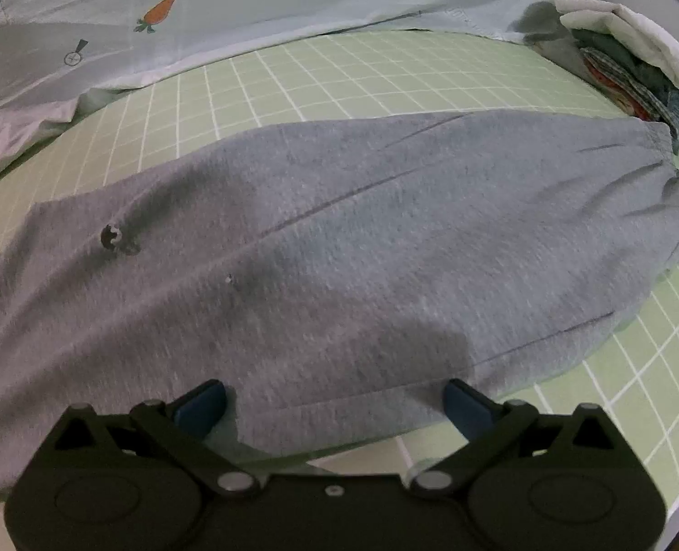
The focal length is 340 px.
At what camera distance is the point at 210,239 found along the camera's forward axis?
0.196m

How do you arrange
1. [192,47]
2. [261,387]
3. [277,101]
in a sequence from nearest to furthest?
[261,387] → [277,101] → [192,47]

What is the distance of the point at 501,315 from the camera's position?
0.158 meters

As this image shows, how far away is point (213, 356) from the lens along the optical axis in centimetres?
15.3

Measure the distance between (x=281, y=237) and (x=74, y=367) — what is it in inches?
5.59

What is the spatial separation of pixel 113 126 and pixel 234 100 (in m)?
0.163

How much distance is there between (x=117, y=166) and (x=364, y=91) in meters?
0.255

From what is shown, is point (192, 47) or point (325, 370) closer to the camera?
point (325, 370)

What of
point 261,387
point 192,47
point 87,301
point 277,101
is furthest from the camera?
point 192,47

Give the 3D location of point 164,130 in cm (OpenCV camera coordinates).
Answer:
(-17.6, -15.1, 28.8)

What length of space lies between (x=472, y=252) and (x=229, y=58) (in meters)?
0.428

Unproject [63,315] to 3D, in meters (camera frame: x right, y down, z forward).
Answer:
(-0.178, 0.022, 0.164)

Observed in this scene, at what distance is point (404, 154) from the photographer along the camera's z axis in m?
0.238

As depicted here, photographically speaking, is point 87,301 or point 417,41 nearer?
point 87,301

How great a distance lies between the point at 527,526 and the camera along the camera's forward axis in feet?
0.116

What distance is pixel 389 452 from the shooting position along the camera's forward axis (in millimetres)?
135

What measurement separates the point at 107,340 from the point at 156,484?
5.47 inches

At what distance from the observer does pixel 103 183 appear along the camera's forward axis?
25.0 centimetres

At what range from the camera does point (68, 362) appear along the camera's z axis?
0.458 feet

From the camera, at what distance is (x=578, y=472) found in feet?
0.147

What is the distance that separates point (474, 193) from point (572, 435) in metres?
0.189

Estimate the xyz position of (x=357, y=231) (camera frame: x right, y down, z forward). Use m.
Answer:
(0.010, -0.025, 0.195)

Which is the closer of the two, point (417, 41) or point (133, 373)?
point (133, 373)
